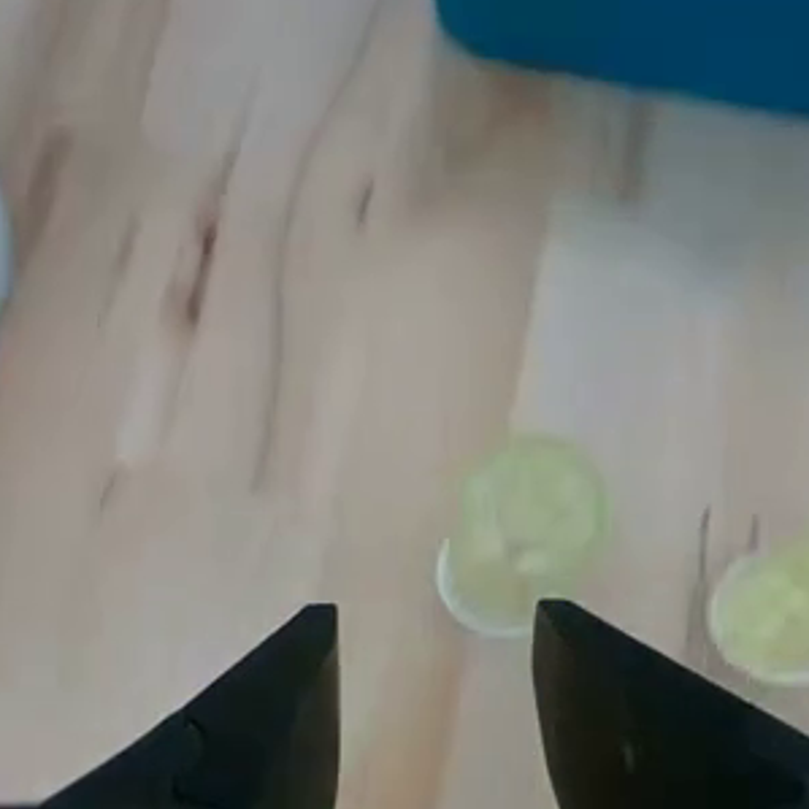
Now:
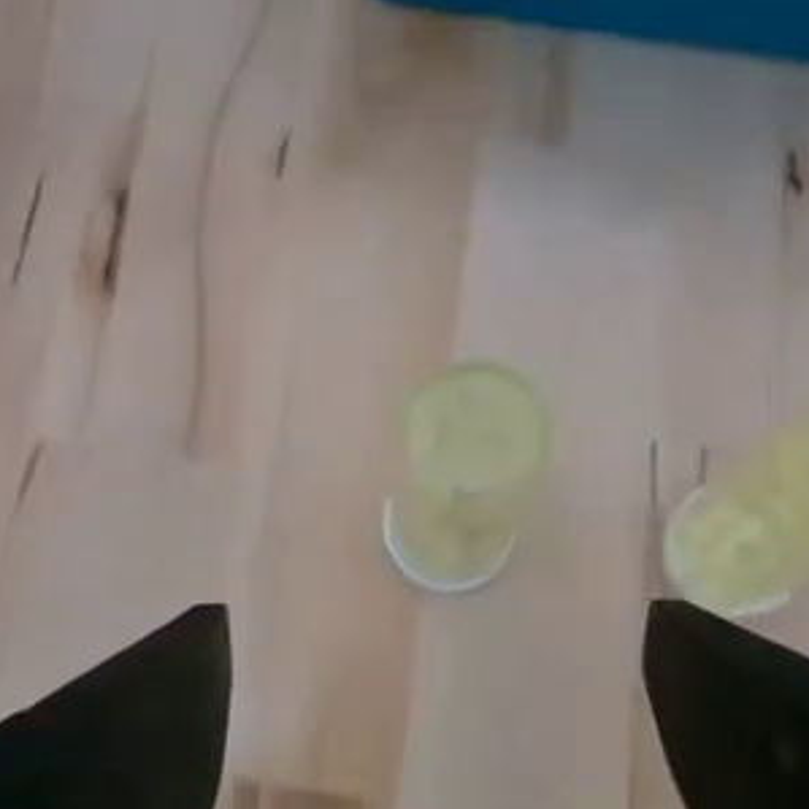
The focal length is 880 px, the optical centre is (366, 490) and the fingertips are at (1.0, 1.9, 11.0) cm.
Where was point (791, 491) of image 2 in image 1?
out of view
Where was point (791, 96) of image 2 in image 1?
out of view
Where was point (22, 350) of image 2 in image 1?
[108, 378]
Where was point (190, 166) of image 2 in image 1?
[276, 210]
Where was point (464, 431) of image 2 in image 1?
[523, 498]
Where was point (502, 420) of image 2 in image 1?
[561, 491]
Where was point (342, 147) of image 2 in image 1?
[422, 199]
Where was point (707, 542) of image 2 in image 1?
[752, 607]
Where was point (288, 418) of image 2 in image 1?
[353, 459]
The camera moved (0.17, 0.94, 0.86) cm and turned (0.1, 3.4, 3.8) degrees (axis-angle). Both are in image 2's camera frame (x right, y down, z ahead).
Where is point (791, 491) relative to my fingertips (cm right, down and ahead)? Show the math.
Match in image 1: out of view, so can't triangulate
Depth ~ 12.6 cm
Right of the camera = (x - centre x) * depth / focal length = (791 - 366) * 12.6 / 880 = 6.1 cm
Down from the camera = (y - centre y) * depth / focal length = (491 - 490) * 12.6 / 880 = 0.0 cm
Offset = (right, down, depth) - fingertips = (6.1, 0.0, 12.6) - (1.0, 1.9, 11.0) = (5.1, -1.9, 1.6) cm
Between the fingers? no
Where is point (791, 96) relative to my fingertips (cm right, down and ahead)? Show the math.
Match in image 1: out of view, so can't triangulate
Depth ~ 20.6 cm
Right of the camera ~ 10.1 cm
Down from the camera ~ -9.3 cm
Offset = (right, down, depth) - fingertips = (10.1, -9.3, 20.6) - (1.0, 1.9, 11.0) = (9.1, -11.2, 9.6) cm
Between the fingers? no
